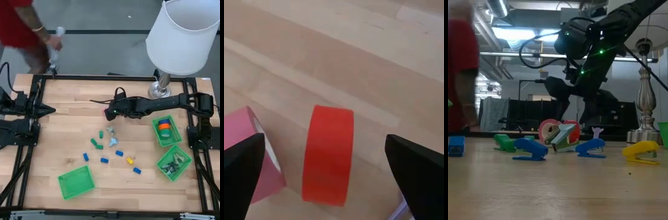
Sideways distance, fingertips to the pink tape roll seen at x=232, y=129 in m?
Left: 0.054 m

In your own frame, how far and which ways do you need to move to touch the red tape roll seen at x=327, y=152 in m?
Left: 0.001 m, down: 0.000 m, back: 0.008 m

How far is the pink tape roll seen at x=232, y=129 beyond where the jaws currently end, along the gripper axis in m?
About 0.007 m

